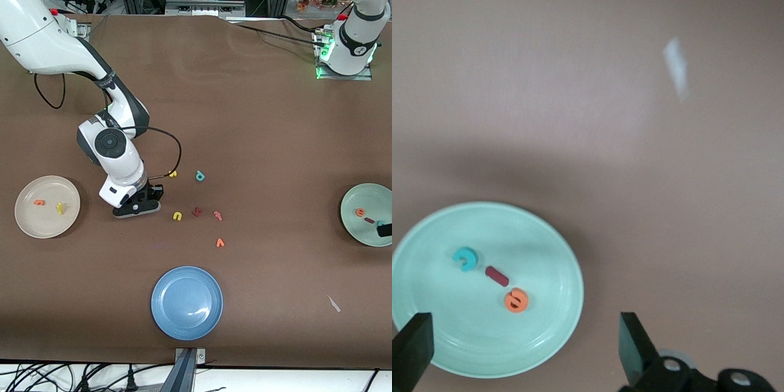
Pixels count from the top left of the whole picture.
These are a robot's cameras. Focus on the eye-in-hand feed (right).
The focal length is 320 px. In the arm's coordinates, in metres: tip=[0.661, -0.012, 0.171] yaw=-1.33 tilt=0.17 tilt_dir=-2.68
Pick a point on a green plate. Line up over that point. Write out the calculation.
Green plate: pixel (475, 334)
Spot straight below the gripper: (530, 222)
Error right in the image ≈ -0.067 m
Error up in the image ≈ -0.135 m
Image right, in the arm's axes = (cos(yaw), sin(yaw)) = (cos(-1.33), sin(-1.33)) = (0.238, -0.971)
Image up, in the arm's axes = (-sin(yaw), cos(yaw)) = (0.971, 0.238)
Move = error right * image right + error up * image up = -0.067 * (0.238, -0.971) + (-0.135) * (0.971, 0.238) = (-0.147, 0.033) m
New position = tip + move = (0.661, -0.012) + (-0.147, 0.033) = (0.514, 0.021) m
Distance to move = sqrt((-0.147)^2 + 0.033^2) = 0.151 m
Lined up before the move (within 0.02 m)? 0.151 >= 0.02, so no
